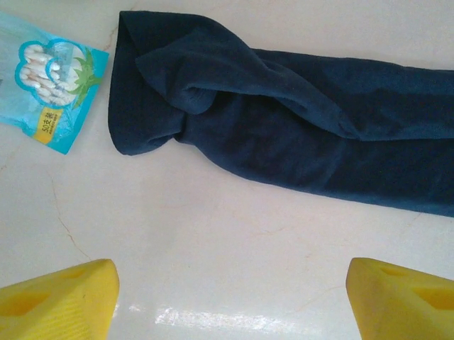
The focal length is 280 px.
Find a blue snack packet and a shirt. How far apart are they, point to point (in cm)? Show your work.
Blue snack packet: at (50, 78), depth ~ 22.6 cm
Shirt: at (284, 127), depth ~ 26.3 cm
Difference in the image plane ~ 20.2 cm
Depth difference = 26.3 - 22.6 = 3.7 cm
Distance = sqrt(difference in the image plane**2 + depth difference**2) = sqrt(20.2**2 + 3.7**2) = 20.5 cm
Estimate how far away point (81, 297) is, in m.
0.073
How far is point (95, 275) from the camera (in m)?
0.080
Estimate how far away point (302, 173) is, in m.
0.268
